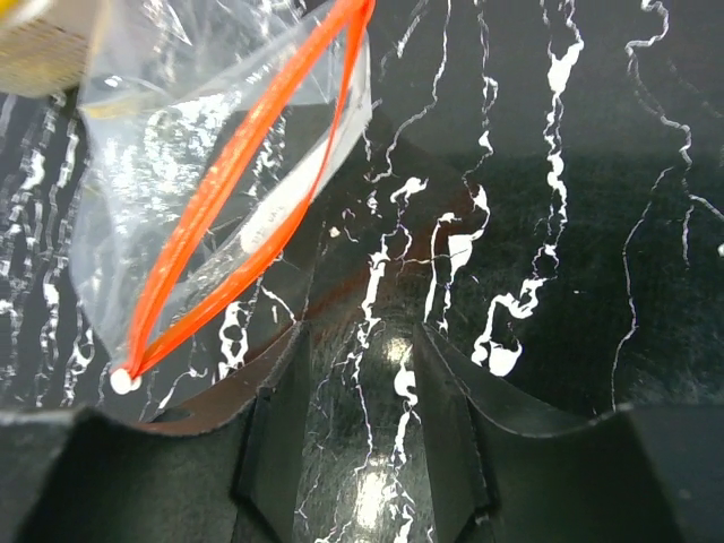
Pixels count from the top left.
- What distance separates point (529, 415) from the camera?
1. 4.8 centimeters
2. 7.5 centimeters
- 2.
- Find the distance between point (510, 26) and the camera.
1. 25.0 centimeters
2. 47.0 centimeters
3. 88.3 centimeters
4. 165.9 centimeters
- 1.
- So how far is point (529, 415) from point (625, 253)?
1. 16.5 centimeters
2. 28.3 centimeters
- 1.
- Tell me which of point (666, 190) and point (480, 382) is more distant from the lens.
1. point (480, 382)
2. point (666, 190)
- 2.
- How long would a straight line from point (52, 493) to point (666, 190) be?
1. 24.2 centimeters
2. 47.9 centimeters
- 1.
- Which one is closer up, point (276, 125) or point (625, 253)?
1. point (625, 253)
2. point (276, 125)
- 1.
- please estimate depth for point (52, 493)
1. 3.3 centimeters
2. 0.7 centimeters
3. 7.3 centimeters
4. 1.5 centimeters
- 1.
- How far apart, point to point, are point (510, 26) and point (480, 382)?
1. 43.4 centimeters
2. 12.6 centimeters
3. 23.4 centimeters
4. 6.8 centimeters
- 3.
